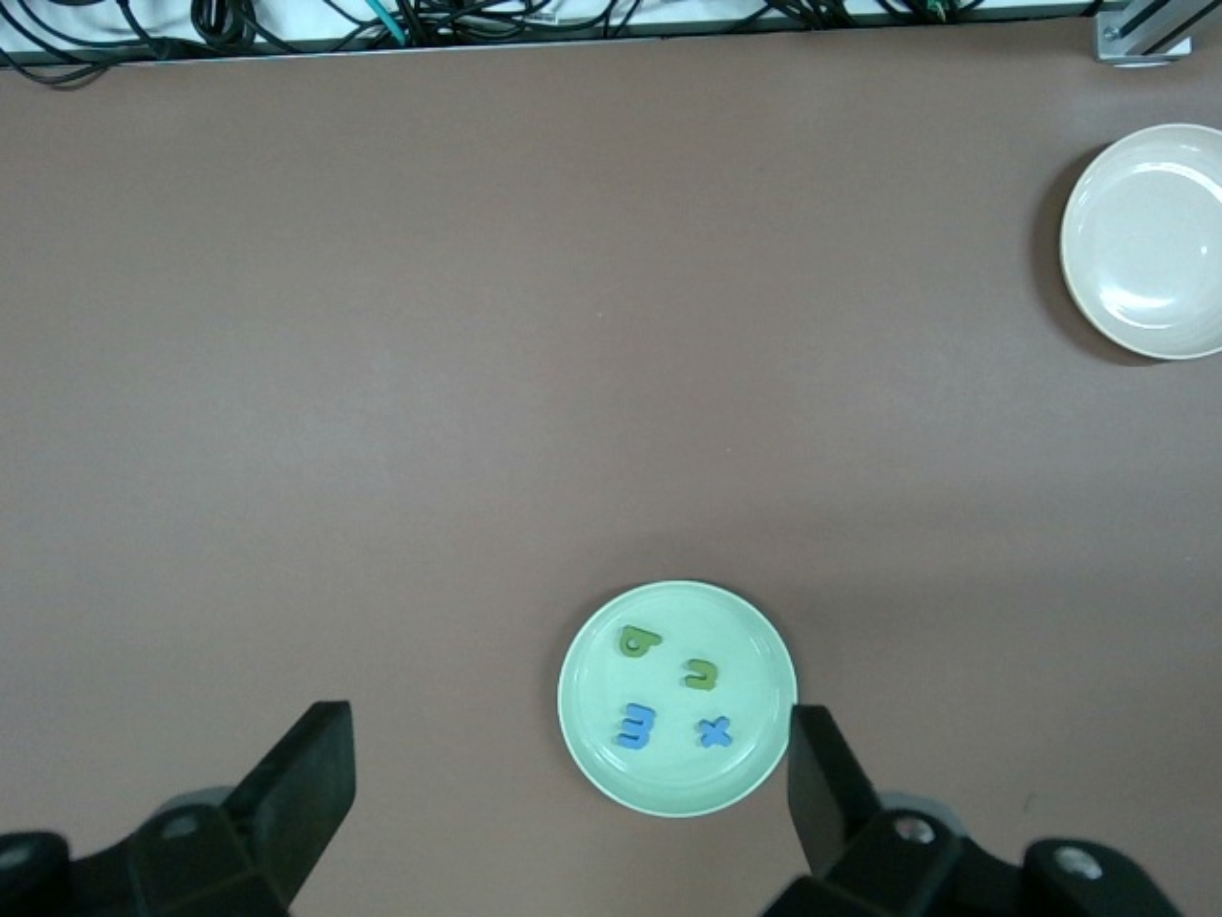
<question>will need to grip the green plate near (678,784), how wide is it
Answer in metres. Leave out the unit.</question>
<answer>0.200</answer>
<question>How far does the camera sit from the green plate near (678,784), in metres? Leave out the unit.</question>
<answer>0.634</answer>
